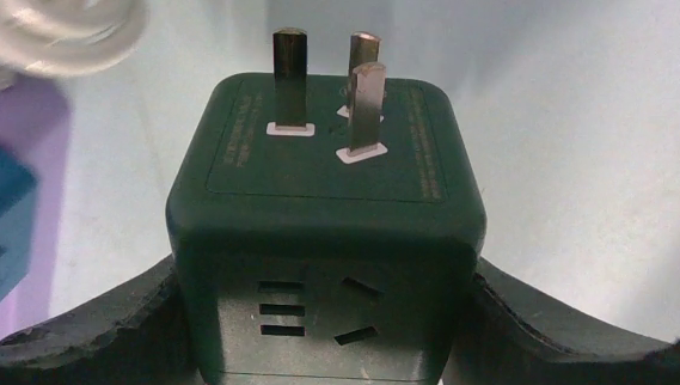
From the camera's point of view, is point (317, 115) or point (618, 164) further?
point (618, 164)

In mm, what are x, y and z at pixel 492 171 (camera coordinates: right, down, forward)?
(51, -7, 175)

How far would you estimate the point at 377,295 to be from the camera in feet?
0.303

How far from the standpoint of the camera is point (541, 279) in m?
0.201

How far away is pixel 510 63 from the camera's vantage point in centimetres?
15.1

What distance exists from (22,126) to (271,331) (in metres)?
0.119

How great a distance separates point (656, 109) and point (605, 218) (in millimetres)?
42

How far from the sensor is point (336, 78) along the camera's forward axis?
0.119 meters

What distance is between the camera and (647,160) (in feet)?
0.540

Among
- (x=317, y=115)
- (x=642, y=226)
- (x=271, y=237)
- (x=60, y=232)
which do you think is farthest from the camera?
(x=60, y=232)

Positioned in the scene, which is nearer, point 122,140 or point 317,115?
point 317,115

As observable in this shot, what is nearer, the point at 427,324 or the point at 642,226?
the point at 427,324

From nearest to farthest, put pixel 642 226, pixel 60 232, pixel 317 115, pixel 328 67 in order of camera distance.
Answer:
pixel 317 115, pixel 328 67, pixel 642 226, pixel 60 232

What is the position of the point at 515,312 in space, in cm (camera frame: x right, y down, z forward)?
(2.9, 2.0, 8.7)

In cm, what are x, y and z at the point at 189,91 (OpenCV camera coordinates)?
(-5.1, -3.4, 17.1)

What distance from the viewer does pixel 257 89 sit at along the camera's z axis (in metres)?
0.115

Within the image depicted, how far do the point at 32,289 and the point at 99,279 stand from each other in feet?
0.143

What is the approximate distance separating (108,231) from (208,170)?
148mm

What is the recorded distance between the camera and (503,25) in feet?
0.475

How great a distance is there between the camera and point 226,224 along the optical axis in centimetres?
8.5

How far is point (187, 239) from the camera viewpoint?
8.6 cm

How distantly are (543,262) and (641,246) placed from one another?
3.3 centimetres

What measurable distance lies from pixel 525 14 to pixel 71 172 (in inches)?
6.86
